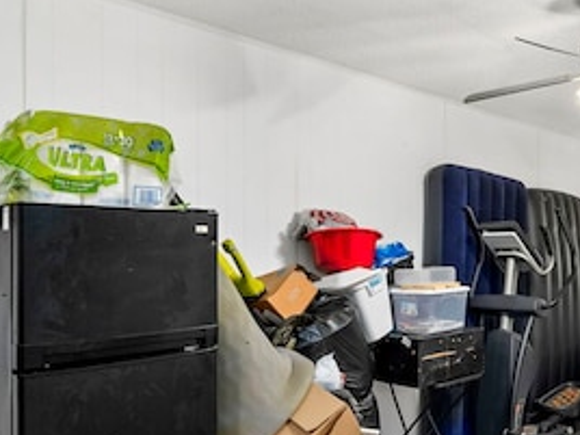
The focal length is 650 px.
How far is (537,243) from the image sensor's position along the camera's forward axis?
14.4 ft

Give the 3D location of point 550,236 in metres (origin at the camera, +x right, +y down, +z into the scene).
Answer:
(1.90, 0.13, 4.48)

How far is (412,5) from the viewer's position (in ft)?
8.98

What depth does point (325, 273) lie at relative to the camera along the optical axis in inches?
131

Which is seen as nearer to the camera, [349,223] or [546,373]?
[349,223]

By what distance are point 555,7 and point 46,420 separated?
2349 millimetres

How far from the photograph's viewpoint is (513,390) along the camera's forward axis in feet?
11.4

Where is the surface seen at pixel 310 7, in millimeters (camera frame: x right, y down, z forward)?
(111, -876, 2875)

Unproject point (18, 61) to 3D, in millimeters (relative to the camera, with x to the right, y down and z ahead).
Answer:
(-945, -556, 2756)

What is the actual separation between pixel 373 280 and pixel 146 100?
1.26 m

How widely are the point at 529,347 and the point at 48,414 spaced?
2673mm

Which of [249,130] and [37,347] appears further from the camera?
[249,130]

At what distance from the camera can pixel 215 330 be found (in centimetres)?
228

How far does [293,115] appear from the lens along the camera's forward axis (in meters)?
3.47

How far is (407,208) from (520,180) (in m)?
1.25

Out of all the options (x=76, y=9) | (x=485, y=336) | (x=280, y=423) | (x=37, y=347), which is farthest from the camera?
(x=485, y=336)

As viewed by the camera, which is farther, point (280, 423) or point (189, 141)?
point (189, 141)

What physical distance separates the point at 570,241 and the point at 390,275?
1.95m

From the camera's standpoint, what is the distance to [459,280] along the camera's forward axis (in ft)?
12.8

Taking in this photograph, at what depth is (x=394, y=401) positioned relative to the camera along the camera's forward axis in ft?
11.8

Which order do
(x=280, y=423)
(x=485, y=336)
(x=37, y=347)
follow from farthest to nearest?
(x=485, y=336) → (x=280, y=423) → (x=37, y=347)

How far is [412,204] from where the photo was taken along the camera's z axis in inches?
157

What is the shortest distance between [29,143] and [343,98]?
1932 mm
